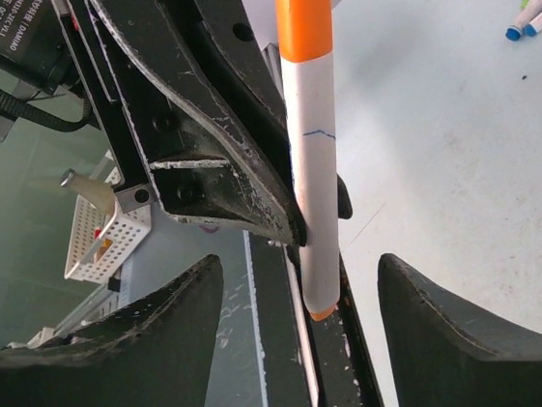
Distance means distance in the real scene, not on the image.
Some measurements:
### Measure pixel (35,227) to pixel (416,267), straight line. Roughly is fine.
around 149cm

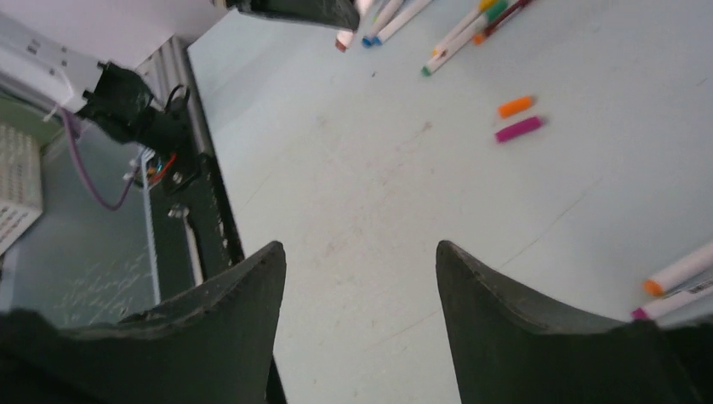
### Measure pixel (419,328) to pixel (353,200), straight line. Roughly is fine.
around 16cm

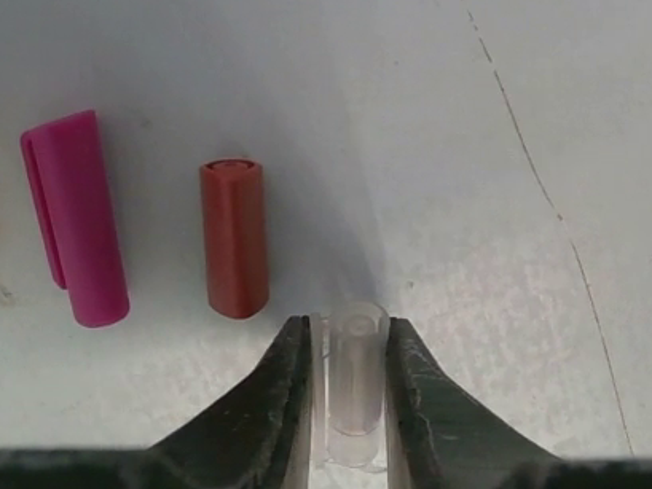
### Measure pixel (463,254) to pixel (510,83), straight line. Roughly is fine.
around 4cm

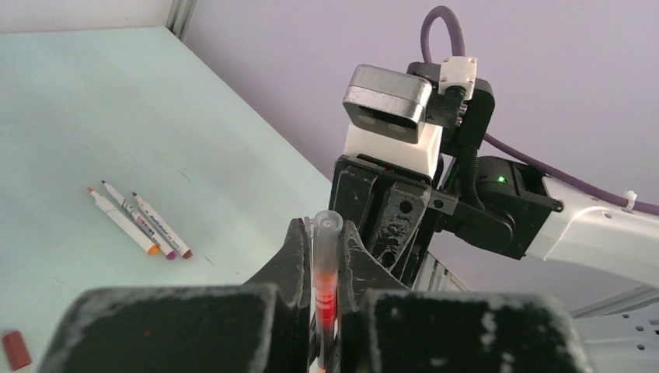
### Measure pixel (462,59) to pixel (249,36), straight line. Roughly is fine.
around 61cm

